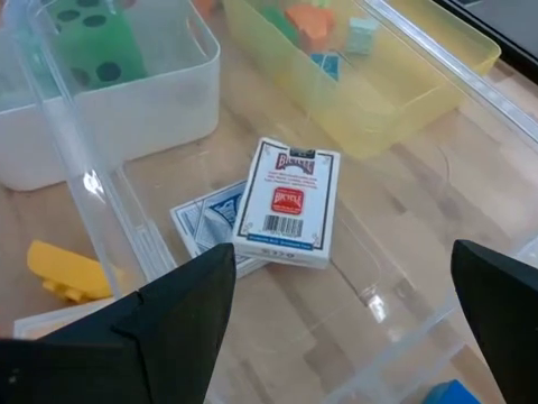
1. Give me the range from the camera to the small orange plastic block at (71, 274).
about 0.223 m
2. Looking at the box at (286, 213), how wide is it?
about 0.064 m
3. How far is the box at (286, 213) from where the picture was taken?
about 0.255 m
